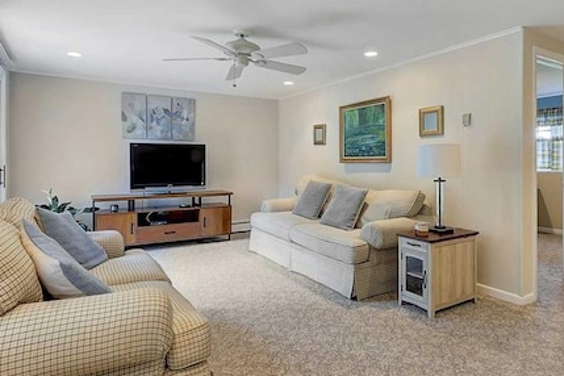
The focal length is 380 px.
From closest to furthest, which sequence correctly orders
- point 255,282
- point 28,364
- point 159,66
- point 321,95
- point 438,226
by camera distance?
point 28,364 < point 438,226 < point 255,282 < point 159,66 < point 321,95

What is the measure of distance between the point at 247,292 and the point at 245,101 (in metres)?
3.74

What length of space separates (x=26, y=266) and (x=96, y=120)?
14.1 feet

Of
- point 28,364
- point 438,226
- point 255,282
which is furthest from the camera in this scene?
point 255,282

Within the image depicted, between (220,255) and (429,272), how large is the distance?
2845 mm

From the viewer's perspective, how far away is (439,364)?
2.15 meters

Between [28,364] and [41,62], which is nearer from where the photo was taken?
[28,364]

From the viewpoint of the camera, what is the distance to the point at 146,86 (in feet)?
18.6

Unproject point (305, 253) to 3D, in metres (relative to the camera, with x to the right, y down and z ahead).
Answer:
(0.25, 0.66, 3.89)

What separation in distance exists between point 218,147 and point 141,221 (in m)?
1.69

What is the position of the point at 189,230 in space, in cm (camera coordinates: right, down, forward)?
(-127, 60, 556)

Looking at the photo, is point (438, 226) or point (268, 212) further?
point (268, 212)

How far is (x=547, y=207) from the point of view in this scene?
19.9 feet

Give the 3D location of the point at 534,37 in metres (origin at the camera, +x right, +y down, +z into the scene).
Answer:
(2.11, -1.26, 2.99)

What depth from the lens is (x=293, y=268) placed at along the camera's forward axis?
4.10 meters

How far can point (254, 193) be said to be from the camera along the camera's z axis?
6.59m

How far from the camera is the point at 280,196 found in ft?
22.0

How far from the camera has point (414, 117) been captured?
3947 millimetres

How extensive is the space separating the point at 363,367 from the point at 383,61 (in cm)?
312

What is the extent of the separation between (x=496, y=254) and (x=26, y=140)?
553 centimetres

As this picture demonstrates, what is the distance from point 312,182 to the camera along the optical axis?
16.1ft

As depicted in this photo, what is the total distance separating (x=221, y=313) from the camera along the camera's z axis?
3065 millimetres
